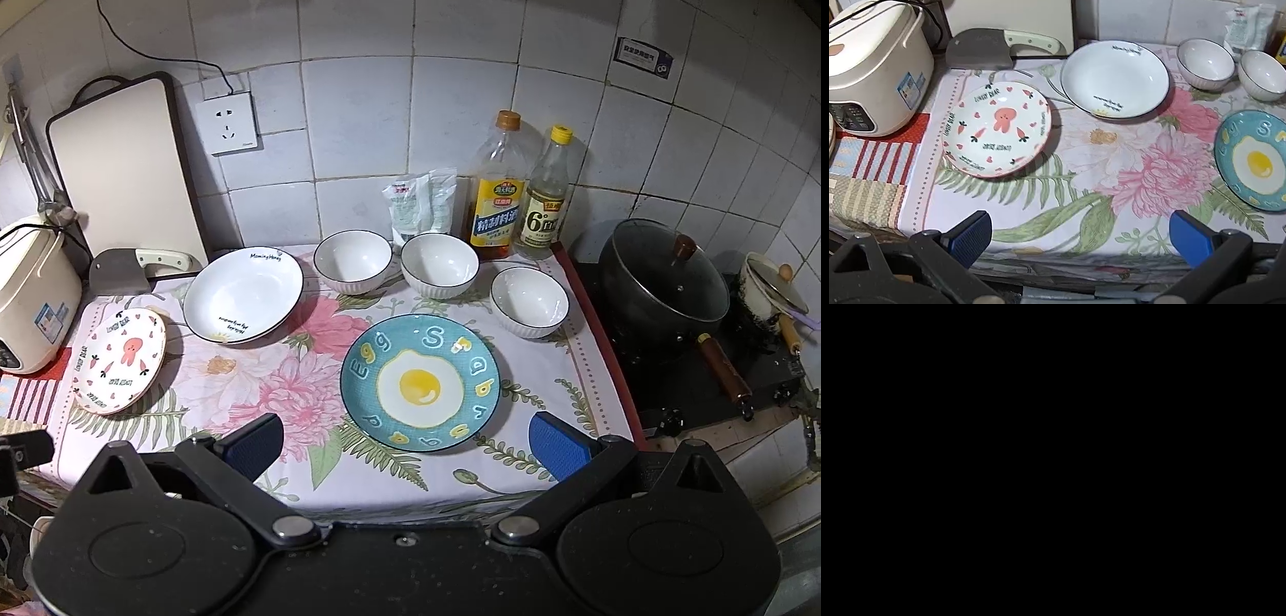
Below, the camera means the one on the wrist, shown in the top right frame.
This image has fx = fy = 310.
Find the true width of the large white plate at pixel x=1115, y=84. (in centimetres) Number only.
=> 20.7
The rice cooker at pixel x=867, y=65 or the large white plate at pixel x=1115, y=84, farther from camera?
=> large white plate
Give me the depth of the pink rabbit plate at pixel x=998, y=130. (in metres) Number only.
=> 0.548
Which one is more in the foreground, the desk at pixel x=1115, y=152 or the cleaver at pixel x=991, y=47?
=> desk
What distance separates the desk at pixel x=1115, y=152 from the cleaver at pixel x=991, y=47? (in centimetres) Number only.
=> 33.3
